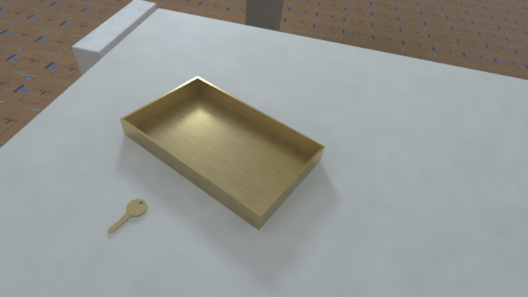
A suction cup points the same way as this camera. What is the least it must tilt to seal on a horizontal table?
45°

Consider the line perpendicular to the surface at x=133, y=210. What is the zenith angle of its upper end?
1°

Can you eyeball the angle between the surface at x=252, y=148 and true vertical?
90°

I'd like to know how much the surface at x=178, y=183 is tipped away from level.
0°

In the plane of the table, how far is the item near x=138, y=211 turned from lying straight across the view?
48°

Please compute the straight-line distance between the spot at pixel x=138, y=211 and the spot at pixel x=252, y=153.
14 centimetres

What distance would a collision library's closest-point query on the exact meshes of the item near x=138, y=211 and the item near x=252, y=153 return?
5 centimetres

